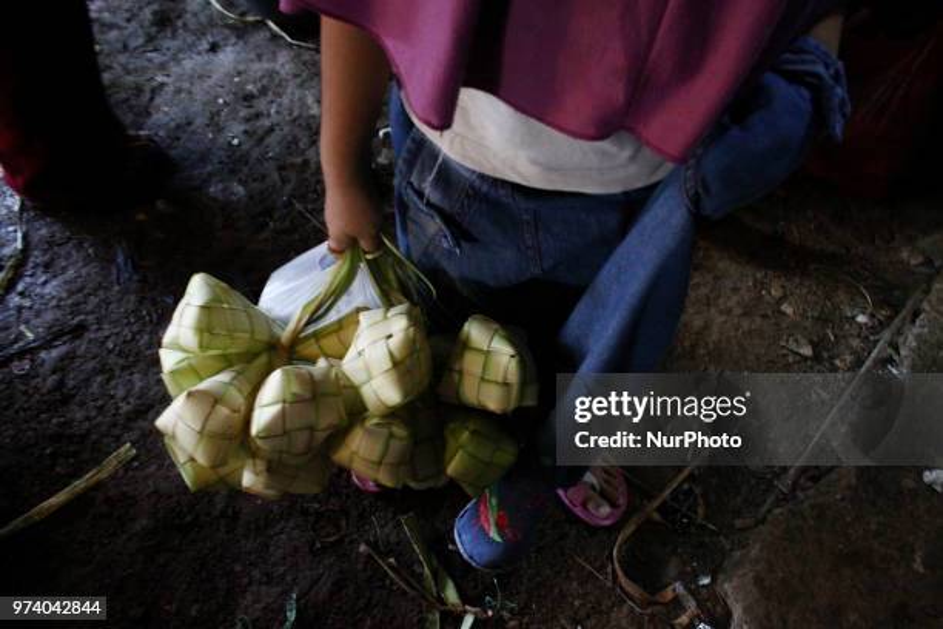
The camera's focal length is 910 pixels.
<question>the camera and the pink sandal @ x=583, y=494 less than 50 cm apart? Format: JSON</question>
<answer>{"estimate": false}</answer>
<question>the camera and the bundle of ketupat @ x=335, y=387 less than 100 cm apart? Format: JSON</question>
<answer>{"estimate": true}</answer>
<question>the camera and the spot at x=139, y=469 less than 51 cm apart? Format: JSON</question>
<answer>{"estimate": false}</answer>
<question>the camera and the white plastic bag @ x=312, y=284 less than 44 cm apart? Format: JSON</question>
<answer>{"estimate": false}</answer>
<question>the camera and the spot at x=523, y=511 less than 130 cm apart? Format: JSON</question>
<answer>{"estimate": true}</answer>
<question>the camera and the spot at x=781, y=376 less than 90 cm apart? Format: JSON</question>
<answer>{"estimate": false}</answer>
